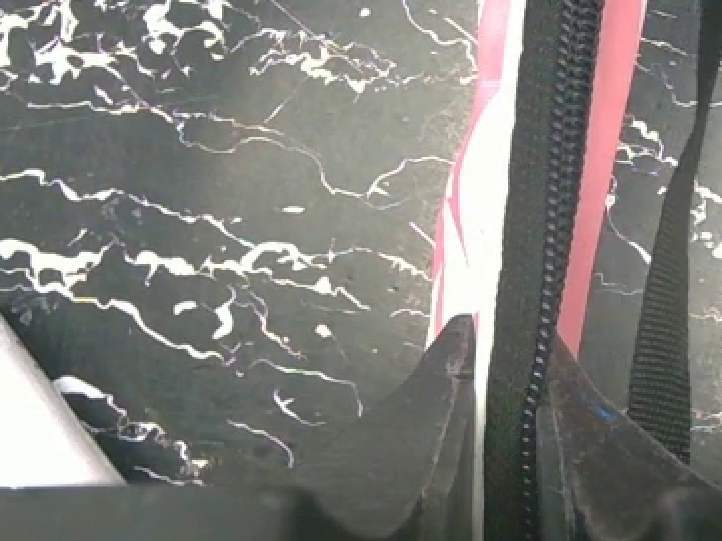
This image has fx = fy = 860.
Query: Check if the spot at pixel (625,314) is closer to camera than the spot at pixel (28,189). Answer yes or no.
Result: Yes.
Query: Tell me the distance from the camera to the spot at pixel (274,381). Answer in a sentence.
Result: Relative to the camera, the spot at pixel (274,381) sits at a depth of 420 mm.
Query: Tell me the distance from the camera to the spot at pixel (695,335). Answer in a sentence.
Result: The distance between the camera and the spot at pixel (695,335) comes out to 381 mm.
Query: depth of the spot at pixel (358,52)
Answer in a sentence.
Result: The distance from the camera to the spot at pixel (358,52) is 421 mm.
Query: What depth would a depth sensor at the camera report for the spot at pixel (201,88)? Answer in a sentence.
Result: The range from the camera to the spot at pixel (201,88) is 436 mm.
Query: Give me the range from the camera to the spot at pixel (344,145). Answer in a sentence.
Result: Along the camera's viewing axis, the spot at pixel (344,145) is 420 mm out.
